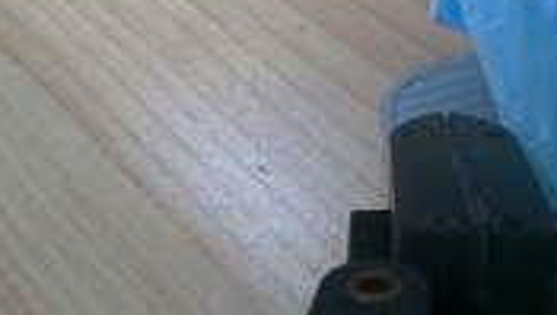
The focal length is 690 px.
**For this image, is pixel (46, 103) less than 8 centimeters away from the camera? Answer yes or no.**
No.

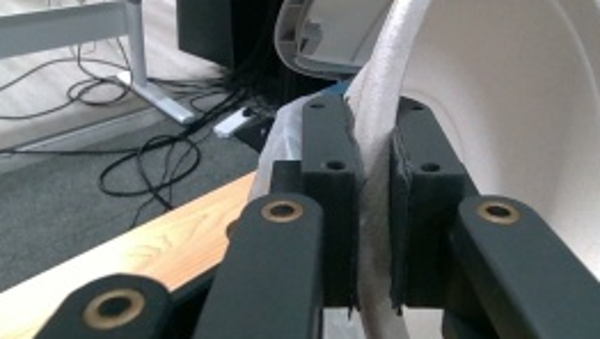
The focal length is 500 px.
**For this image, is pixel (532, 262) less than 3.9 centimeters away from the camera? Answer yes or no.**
No.

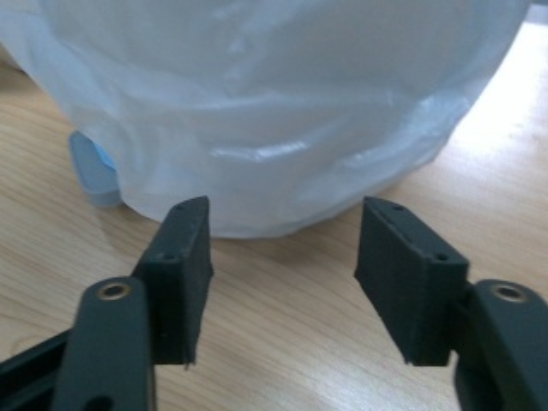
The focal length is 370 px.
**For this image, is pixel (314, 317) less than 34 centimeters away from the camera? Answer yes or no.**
Yes.

